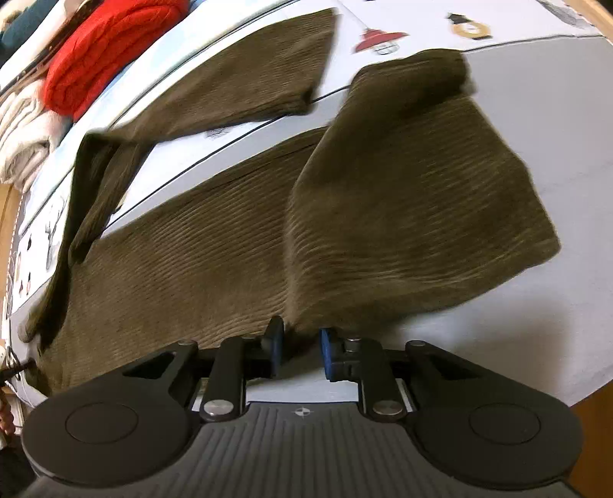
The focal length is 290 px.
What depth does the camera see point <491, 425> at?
around 45 millimeters
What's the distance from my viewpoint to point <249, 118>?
around 291 millimeters
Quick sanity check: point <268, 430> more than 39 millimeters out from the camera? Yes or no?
yes
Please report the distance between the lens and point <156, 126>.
around 363 millimeters
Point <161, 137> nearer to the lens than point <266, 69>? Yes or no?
no
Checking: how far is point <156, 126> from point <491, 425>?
around 477 millimeters
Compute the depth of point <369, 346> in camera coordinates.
around 93 millimeters
